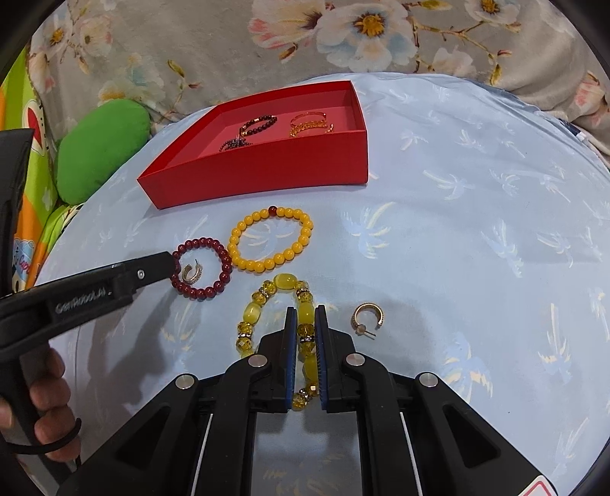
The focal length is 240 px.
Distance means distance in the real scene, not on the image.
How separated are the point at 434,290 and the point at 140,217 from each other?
0.32m

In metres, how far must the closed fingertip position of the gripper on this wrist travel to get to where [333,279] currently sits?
0.03

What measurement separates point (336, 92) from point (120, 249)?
387 mm

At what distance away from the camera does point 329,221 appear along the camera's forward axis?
0.571 feet

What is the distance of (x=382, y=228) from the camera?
0.528ft

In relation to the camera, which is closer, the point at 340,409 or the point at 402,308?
the point at 340,409

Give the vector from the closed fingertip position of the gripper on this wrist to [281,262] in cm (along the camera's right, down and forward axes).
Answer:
(-1.8, -3.3, 2.9)

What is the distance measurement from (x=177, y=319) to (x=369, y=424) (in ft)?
0.49

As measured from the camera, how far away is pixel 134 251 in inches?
8.23

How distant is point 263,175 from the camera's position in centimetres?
19.5

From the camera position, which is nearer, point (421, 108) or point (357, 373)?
point (357, 373)

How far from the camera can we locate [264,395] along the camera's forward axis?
0.06 meters

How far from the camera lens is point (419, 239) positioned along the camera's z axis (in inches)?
5.92

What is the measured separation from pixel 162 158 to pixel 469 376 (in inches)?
14.05

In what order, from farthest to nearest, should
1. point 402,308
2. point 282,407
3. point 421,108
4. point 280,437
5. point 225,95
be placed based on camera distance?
1. point 225,95
2. point 421,108
3. point 402,308
4. point 280,437
5. point 282,407

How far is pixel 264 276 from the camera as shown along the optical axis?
0.16 meters

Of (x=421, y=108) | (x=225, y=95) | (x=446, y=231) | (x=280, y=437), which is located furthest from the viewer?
(x=225, y=95)

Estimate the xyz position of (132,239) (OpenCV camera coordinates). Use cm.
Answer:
(-20.6, -2.0, 22.3)

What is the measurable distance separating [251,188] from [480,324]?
0.21m

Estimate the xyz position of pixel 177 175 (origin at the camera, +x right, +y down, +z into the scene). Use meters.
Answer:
(-0.126, -0.079, 0.197)

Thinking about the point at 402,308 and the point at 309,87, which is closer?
the point at 402,308

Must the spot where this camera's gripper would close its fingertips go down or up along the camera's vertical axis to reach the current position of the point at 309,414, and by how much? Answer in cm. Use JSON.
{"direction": "down", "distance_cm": 4.3}

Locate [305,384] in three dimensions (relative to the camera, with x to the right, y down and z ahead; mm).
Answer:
(0, 65, 109)

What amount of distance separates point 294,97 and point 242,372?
39.8 cm

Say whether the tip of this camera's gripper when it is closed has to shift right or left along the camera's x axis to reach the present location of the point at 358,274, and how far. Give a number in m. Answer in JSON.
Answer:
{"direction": "right", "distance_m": 0.031}

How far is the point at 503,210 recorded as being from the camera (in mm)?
150

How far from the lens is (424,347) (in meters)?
0.11
